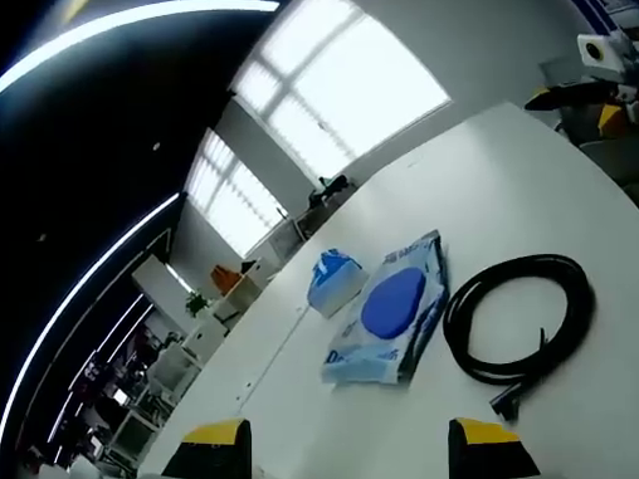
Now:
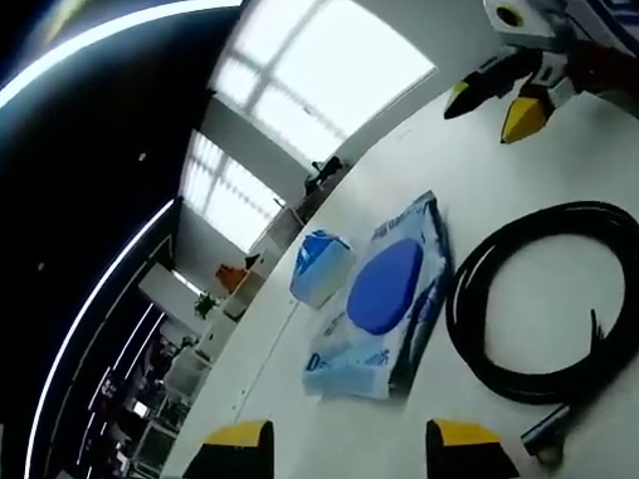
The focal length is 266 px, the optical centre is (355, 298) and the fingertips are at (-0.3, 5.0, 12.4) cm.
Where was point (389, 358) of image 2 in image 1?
[398, 355]
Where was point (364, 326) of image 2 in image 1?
[375, 332]
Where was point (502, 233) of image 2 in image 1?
[487, 272]
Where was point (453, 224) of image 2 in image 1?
[452, 258]
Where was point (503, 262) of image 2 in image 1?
[486, 293]
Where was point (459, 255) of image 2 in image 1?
[454, 285]
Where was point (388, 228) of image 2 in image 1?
[397, 256]
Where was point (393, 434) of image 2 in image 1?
[400, 414]
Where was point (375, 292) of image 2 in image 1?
[385, 306]
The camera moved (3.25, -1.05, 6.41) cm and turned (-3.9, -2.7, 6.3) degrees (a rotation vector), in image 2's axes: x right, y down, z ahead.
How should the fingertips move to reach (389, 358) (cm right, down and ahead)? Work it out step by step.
In image 1: (398, 355)
Lens distortion: small
With the camera's turn undone = (398, 355) rotated by (3.9, 2.7, -6.3) degrees = (415, 331)
Shift in y = 331 - 358 = -27 px
Pixels from centre = 331 - 298 = 33 px
Depth = (focal length * move down - pixels from centre * move ahead) / shift = (266 * (-1.05) - 33 * 6.41) / (-27) = (-279.3 - 211.53) / (-27) = -490.83 / (-27) = 18.2 cm
Right of the camera = (x - centre x) * depth / focal length = (389 - 355) * 18.2 / 266 = 2.3 cm
Down from the camera = (y - centre y) * depth / focal length = (358 - 298) * 18.2 / 266 = 4.1 cm
From the fingertips = (right, down, depth) - fingertips = (2.3, 4.1, 18.2) - (-0.3, 5.0, 12.4) = (2.6, -0.9, 5.8) cm
Is that point where the fingertips would close? no
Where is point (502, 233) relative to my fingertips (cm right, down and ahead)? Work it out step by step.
In image 1: (487, 272)
Lens distortion: too large to triangulate
Estimated depth: about 16.7 cm
Right of the camera: about 10.6 cm
Down from the camera: about -4.8 cm
From the fingertips = (right, down, depth) - fingertips = (10.6, -4.8, 16.7) - (-0.3, 5.0, 12.4) = (10.9, -9.8, 4.3) cm
Is that point where the fingertips would close? no
